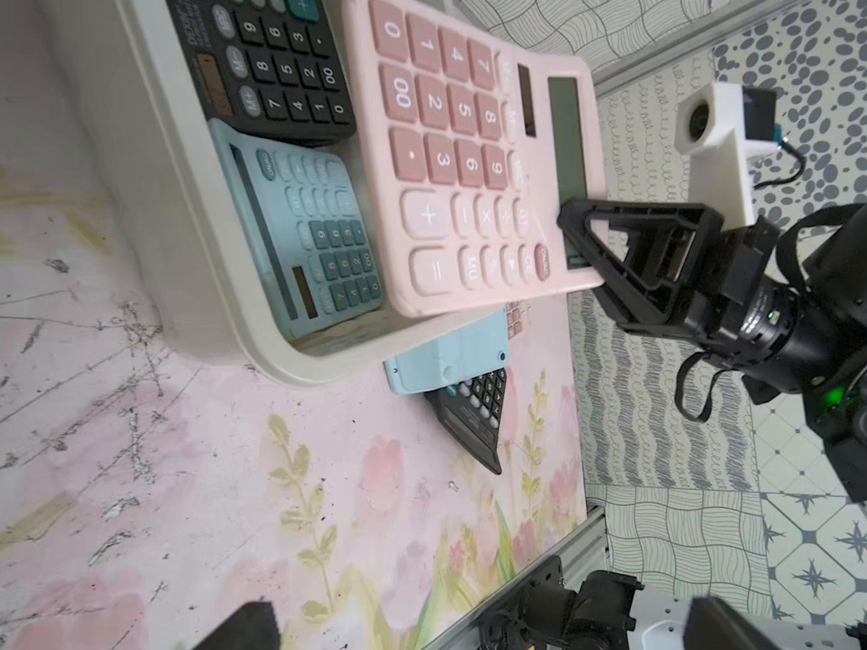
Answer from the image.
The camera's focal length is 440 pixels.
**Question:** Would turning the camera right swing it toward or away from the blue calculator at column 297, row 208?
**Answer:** Away from

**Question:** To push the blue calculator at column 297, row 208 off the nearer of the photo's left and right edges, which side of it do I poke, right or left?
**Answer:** Right

